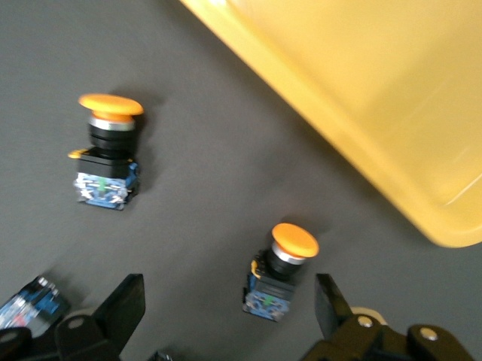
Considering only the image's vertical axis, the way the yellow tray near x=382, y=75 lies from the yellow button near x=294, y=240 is up.
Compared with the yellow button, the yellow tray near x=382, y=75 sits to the right in the photo.
